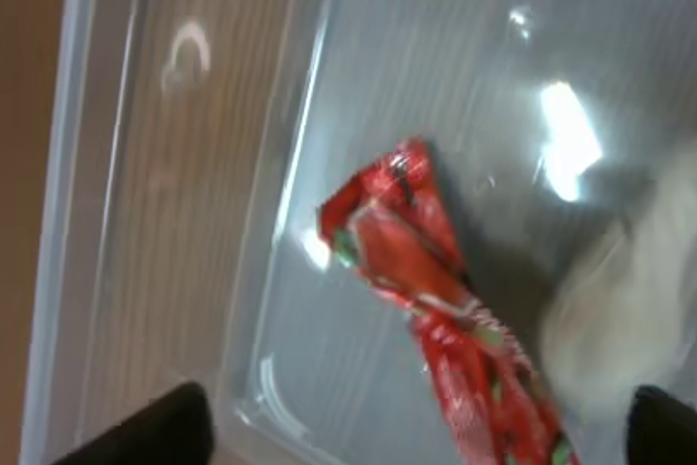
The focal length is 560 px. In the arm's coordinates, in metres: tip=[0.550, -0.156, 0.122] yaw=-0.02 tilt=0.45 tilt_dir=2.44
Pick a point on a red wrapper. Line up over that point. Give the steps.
Red wrapper: pixel (448, 335)
Spot straight below the gripper: (533, 262)
Offset right in the picture ≈ -0.025 m
Offset up in the picture ≈ -0.022 m
Picture right, in the arm's axes = (cos(yaw), sin(yaw)) = (cos(-0.02), sin(-0.02)) = (1.000, -0.020)
Picture up, in the arm's axes = (-sin(yaw), cos(yaw)) = (0.020, 1.000)
Move = offset right × picture right + offset up × picture up = -0.025 × (1.000, -0.020) + (-0.022) × (0.020, 1.000) = (-0.025, -0.021) m
New position = tip + move = (0.550, -0.156) + (-0.025, -0.021) = (0.525, -0.177) m
Distance to move = √((-0.025)² + (-0.021)²) = 0.033 m
Already lined up (within 0.02 m)? 0.033 ≥ 0.02, so no
